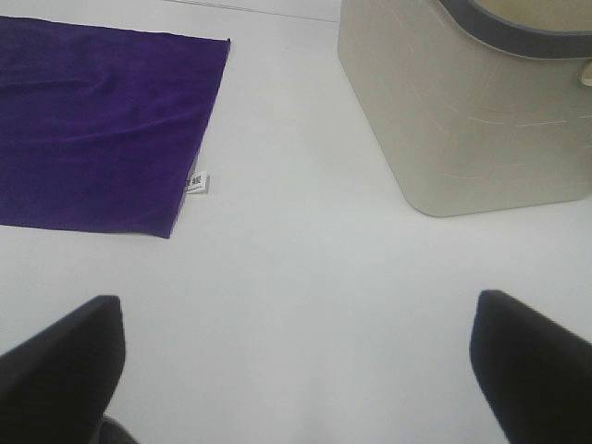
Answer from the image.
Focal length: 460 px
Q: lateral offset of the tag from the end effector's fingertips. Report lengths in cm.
left 8.6 cm
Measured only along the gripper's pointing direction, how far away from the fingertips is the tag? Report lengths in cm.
31.8 cm
